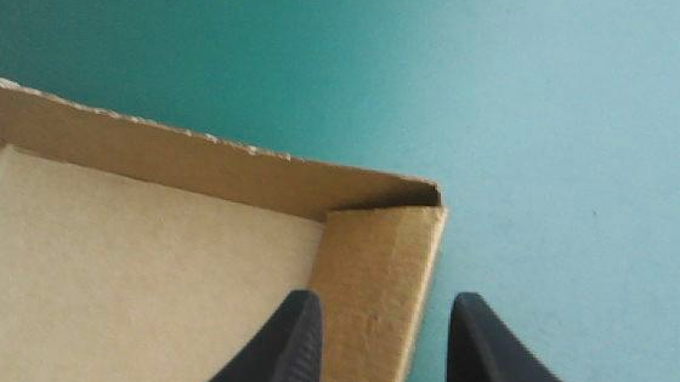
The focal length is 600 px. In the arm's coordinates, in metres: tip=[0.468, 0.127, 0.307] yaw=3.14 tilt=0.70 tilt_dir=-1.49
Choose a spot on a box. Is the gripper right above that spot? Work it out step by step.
Box: pixel (151, 241)
Going straight down, the gripper lands at: (398, 359)
Offset right in the image ≈ -0.148 m
Offset up in the image ≈ 0.069 m
Image right, in the arm's axes = (cos(yaw), sin(yaw)) = (cos(3.14), sin(3.14)) = (-1.000, 0.002)
Image up, in the arm's axes = (-sin(yaw), cos(yaw)) = (-0.002, -1.000)
Move = offset right * image right + offset up * image up = -0.148 * (-1.000, 0.002) + 0.069 * (-0.002, -1.000) = (0.148, -0.069) m
New position = tip + move = (0.468, 0.127) + (0.148, -0.069) = (0.616, 0.058) m
Distance to move = sqrt(0.148^2 + (-0.069)^2) = 0.163 m
Lined up (within 0.02 m)? 0.163 >= 0.02, so no
